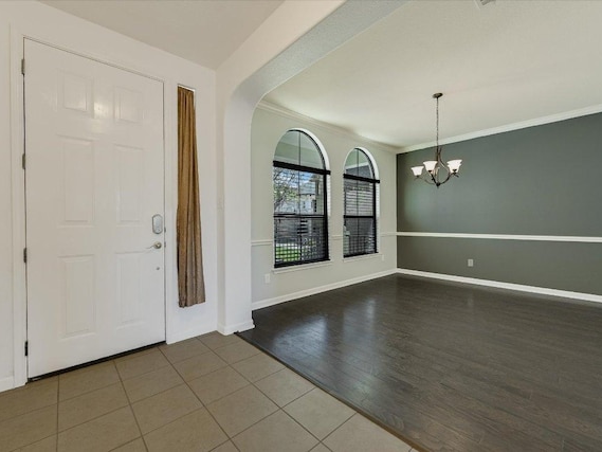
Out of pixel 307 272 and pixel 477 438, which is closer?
pixel 477 438

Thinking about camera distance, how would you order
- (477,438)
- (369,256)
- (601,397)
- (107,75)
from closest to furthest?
(477,438), (601,397), (107,75), (369,256)

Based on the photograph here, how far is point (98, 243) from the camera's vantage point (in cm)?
225

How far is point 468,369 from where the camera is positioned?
2160 millimetres

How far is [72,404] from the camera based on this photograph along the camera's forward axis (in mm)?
1763

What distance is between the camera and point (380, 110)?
12.7 ft

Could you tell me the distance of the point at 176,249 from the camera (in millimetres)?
2638

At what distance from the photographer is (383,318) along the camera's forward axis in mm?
3307

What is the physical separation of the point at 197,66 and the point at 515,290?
5512mm

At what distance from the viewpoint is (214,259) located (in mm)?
2910

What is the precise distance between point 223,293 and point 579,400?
284 centimetres

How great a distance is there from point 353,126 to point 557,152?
3070mm

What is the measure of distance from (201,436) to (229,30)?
2871 millimetres

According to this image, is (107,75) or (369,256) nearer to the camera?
(107,75)

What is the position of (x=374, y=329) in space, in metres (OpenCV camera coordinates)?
(0.79, 1.11, 2.96)

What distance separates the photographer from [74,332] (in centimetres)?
216

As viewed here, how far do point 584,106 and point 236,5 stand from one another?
185 inches

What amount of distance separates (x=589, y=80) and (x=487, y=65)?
142 centimetres

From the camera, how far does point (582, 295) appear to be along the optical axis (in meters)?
3.94

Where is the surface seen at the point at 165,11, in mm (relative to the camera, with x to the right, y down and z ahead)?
(-1011, -1604, 2065)

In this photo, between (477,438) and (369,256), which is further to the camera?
(369,256)

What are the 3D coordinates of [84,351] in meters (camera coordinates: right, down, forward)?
(-1.72, 1.00, 2.20)

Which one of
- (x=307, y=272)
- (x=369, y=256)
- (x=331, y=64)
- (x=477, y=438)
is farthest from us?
(x=369, y=256)
